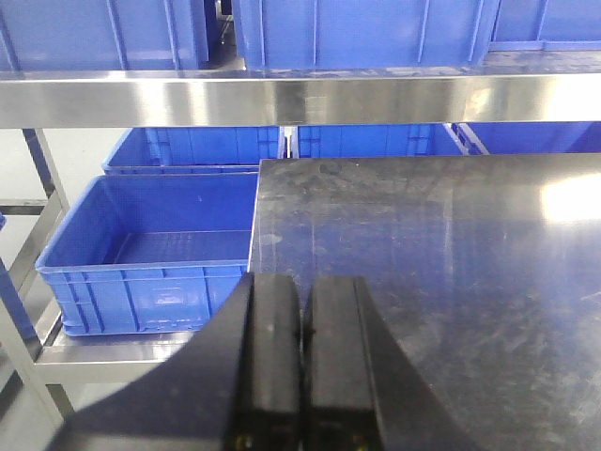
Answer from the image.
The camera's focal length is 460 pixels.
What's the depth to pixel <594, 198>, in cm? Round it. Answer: 52 centimetres.
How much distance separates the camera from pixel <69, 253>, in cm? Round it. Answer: 99 centimetres.
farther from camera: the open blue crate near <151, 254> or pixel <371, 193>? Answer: The open blue crate near <151, 254>.
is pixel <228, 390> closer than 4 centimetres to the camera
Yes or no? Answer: No.
